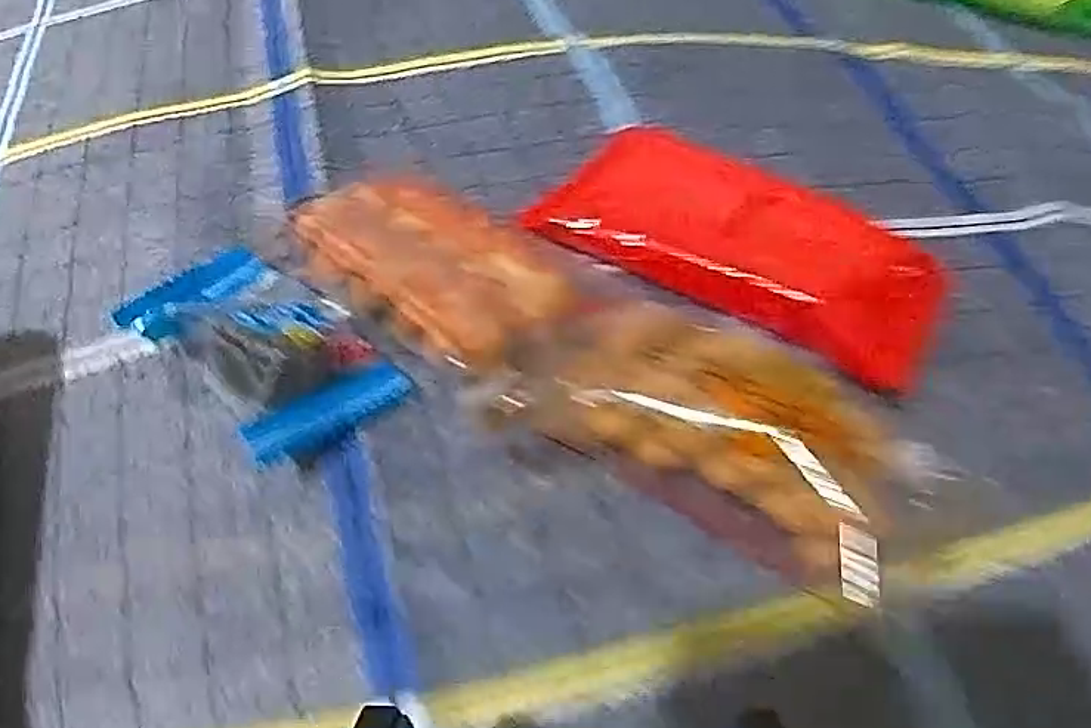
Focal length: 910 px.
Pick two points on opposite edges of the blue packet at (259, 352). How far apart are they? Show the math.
Physical span ≈ 3.2 cm
Endpoints: (219, 394), (319, 293)
Span in the image = √((319 − 219)² + (394 − 293)²) = 142 px
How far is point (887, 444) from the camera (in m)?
0.192
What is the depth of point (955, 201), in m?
0.270
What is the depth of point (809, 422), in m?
0.184
